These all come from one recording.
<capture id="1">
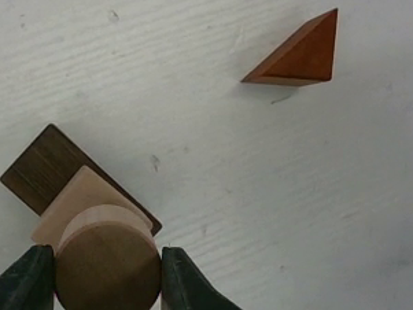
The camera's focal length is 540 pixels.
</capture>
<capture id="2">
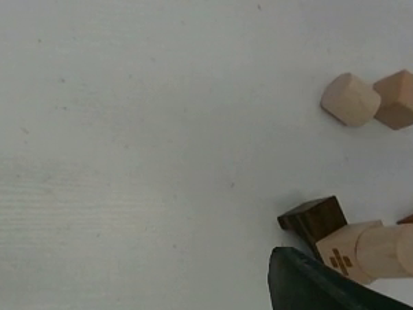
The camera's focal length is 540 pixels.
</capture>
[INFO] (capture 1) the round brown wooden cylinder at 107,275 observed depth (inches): 5.4
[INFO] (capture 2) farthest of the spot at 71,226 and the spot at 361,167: spot at 361,167
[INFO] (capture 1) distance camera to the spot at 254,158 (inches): 9.8
